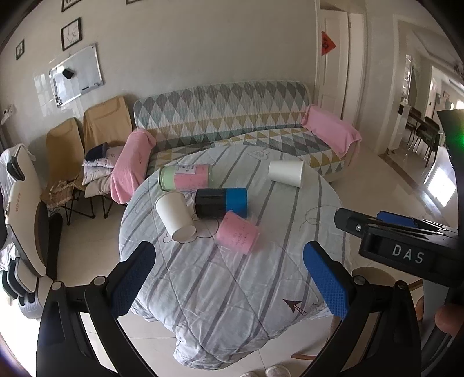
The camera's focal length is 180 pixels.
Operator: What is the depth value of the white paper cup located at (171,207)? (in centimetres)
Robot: Roughly 34.5 centimetres
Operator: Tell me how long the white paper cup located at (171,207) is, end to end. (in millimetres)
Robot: Roughly 108 millimetres
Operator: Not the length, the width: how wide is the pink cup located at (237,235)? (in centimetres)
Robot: Roughly 6.7 centimetres
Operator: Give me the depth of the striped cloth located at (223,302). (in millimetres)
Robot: Roughly 255 millimetres
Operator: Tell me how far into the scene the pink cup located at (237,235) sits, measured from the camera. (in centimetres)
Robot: Roughly 29.5 centimetres
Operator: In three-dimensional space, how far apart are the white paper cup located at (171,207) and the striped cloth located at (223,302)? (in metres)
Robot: Roughly 0.206 metres
